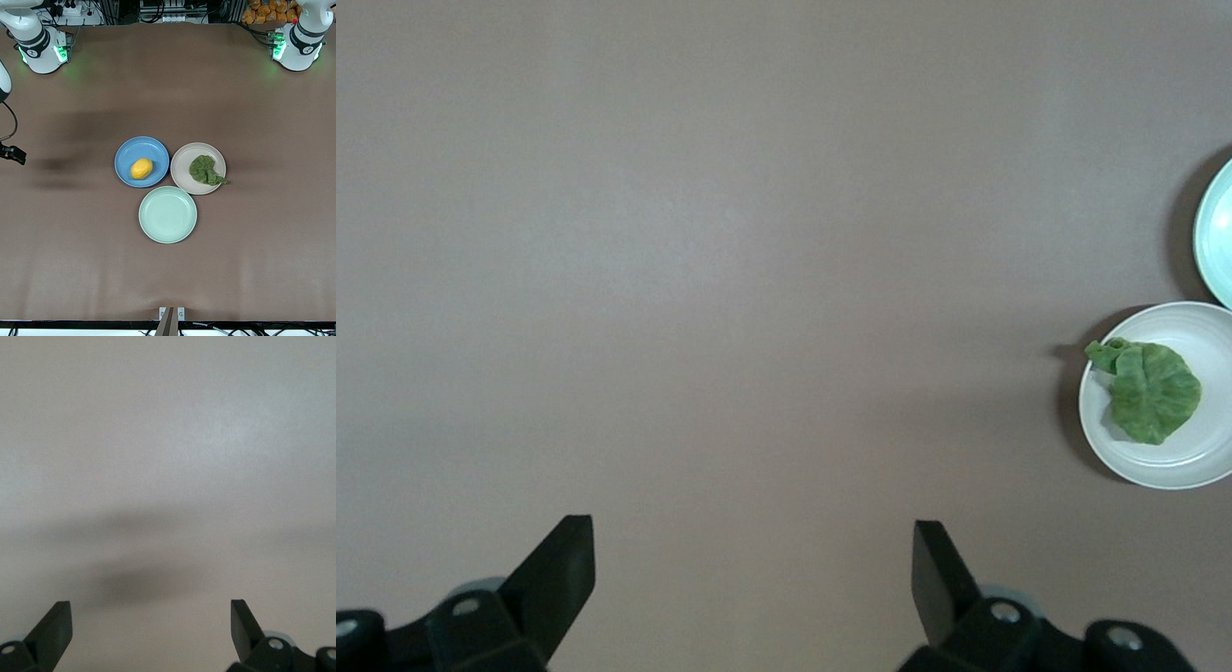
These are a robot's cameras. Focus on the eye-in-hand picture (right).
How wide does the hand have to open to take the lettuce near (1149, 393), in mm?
81 millimetres
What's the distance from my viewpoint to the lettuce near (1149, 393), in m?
0.555 metres
